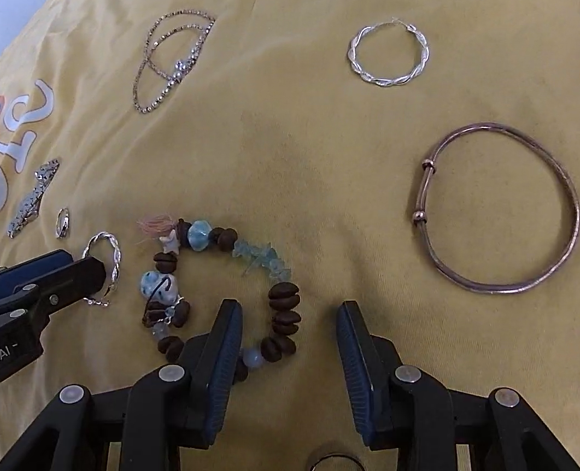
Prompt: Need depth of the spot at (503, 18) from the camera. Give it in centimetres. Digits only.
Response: 12.3

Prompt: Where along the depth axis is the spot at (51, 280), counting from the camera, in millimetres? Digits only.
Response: 122

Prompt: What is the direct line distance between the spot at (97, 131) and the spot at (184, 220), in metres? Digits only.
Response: 0.114

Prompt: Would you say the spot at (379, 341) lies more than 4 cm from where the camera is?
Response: yes

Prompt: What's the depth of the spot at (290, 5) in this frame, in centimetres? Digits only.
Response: 16.7

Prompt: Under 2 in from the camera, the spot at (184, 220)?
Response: no

